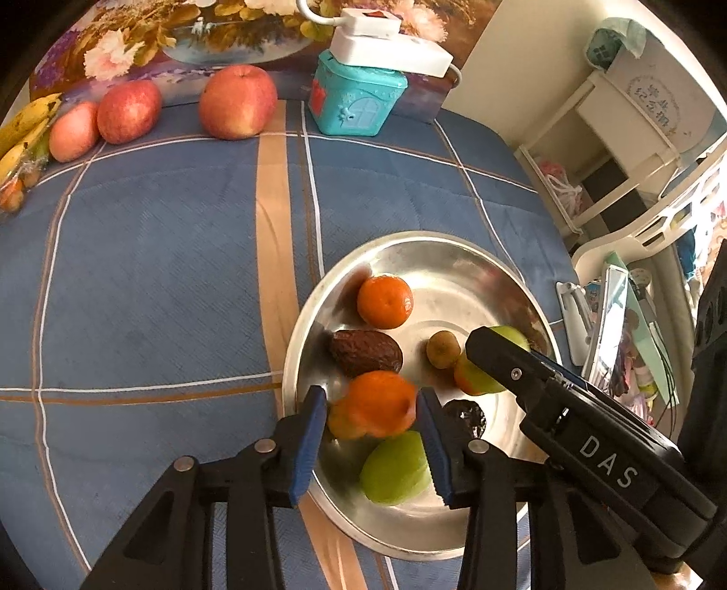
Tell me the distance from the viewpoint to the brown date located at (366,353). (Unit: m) The camera is 0.157 m from the brown date located at (366,353).
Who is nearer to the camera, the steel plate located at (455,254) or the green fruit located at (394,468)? The green fruit is closer to the camera.
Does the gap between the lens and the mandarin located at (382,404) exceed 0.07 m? Yes.
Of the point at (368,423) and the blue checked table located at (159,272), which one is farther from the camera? The blue checked table located at (159,272) is the farther one.
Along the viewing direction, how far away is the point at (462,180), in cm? That's 29.3 cm.
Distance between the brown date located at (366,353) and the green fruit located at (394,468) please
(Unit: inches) Roughly 2.6 in.
